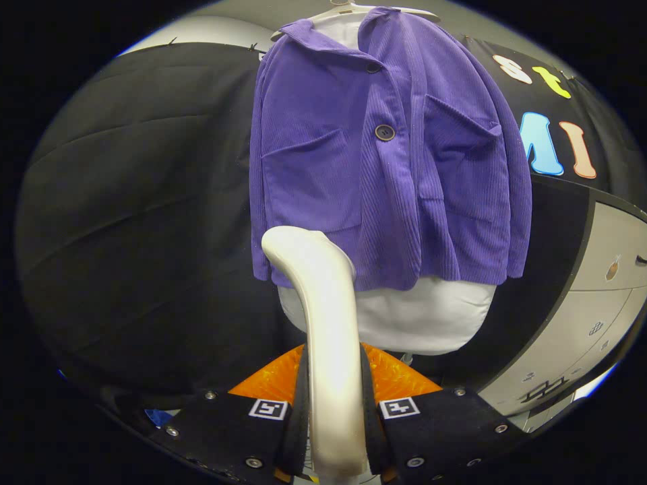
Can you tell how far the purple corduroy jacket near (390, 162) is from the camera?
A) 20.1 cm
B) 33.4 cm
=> A) 20.1 cm
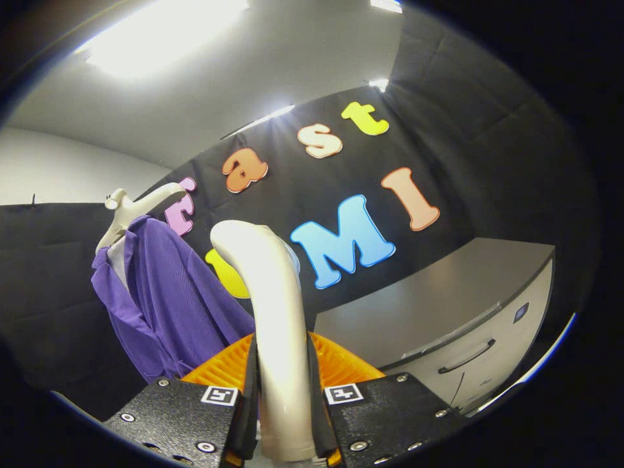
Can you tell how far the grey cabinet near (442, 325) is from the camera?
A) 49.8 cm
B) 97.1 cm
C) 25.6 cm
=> C) 25.6 cm
